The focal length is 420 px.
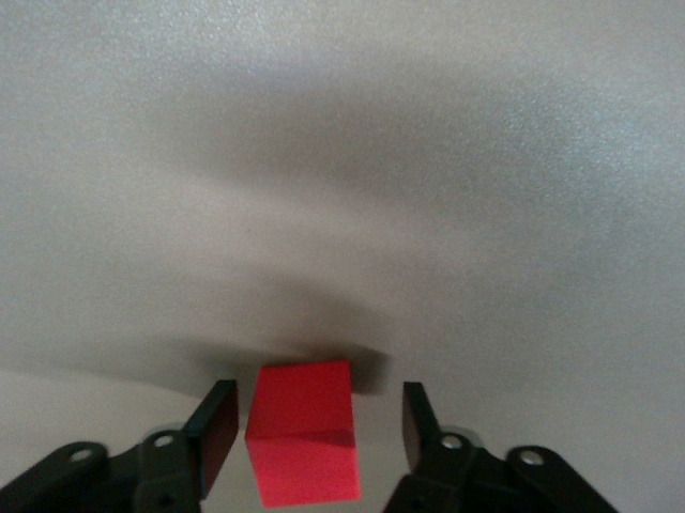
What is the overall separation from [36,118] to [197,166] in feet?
0.158

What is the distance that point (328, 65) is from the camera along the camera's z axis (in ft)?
0.387

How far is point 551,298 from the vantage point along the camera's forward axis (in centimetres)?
14.8

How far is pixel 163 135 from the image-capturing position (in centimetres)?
12.5

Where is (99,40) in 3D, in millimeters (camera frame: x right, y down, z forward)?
(-69, -62, 115)

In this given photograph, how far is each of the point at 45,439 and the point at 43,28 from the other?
0.157 m

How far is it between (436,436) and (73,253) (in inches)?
5.16

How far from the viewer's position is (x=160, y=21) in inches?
4.48

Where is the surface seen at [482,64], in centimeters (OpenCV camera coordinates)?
(3.9, -5.6, 11.8)

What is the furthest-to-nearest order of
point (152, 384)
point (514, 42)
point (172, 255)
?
point (152, 384) → point (172, 255) → point (514, 42)

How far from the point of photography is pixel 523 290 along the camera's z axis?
14.7 cm

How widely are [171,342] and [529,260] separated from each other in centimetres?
13.2

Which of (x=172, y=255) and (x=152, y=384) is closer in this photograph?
(x=172, y=255)

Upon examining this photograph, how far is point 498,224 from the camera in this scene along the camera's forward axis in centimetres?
13.7

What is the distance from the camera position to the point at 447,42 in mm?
116

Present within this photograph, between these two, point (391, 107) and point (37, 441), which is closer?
point (391, 107)

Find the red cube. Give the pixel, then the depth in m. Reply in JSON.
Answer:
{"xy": [303, 437], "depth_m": 0.126}

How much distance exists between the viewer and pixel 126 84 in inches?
4.70
